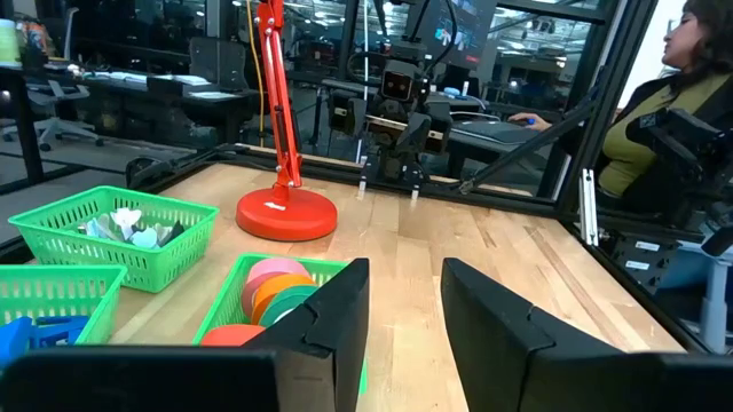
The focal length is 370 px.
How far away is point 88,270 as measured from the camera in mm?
290

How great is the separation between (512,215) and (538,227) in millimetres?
59

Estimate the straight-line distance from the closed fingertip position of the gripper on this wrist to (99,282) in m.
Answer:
0.30

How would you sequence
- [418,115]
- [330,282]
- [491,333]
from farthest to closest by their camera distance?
[418,115]
[330,282]
[491,333]

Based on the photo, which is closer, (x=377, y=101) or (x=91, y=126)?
(x=377, y=101)

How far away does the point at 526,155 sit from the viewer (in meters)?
0.77

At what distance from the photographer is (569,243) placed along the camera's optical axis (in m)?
0.67

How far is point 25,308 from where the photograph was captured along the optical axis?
0.29 meters

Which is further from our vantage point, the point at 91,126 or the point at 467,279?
the point at 91,126

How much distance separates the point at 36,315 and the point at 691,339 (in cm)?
65.6

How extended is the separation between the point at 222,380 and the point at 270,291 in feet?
0.87

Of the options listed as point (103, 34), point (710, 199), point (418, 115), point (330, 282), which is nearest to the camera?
point (330, 282)

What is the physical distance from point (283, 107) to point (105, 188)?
9.37 inches

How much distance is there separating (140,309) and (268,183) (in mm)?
395

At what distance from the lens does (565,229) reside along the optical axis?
0.73 metres

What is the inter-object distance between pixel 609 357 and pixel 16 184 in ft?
10.34

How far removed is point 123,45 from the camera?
10.291 ft

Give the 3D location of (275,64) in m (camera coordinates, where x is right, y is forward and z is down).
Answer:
(-0.127, 0.497, -0.195)

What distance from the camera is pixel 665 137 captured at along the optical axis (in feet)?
2.51

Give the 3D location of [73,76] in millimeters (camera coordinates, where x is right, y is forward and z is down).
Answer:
(-1461, 1808, -657)

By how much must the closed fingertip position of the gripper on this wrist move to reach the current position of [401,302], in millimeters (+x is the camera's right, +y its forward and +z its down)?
(24, 292, 82)

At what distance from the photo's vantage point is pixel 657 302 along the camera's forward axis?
49.7cm

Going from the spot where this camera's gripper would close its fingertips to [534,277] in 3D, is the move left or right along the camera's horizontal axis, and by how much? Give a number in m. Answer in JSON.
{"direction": "right", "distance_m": 0.223}

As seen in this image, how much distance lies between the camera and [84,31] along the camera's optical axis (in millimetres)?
3060

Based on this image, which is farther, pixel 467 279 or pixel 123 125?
pixel 123 125

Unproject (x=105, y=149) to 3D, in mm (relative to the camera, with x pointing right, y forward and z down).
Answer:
(-2279, 3168, -517)

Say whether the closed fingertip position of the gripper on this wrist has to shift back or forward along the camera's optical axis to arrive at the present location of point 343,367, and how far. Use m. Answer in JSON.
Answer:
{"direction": "back", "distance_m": 0.039}
